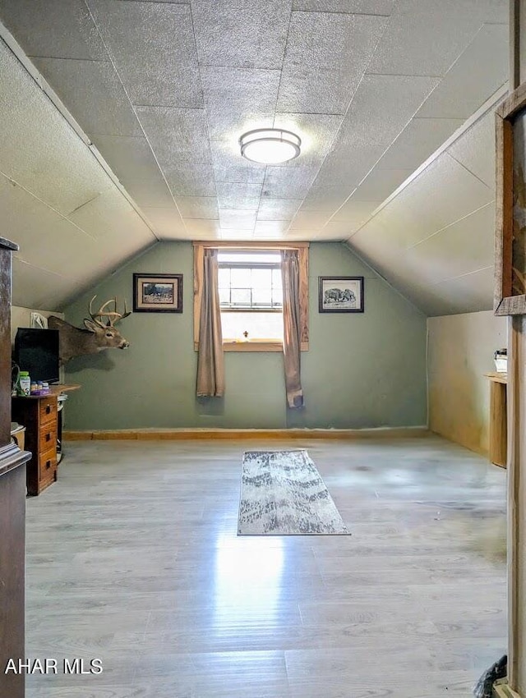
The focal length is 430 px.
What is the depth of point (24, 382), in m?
3.451
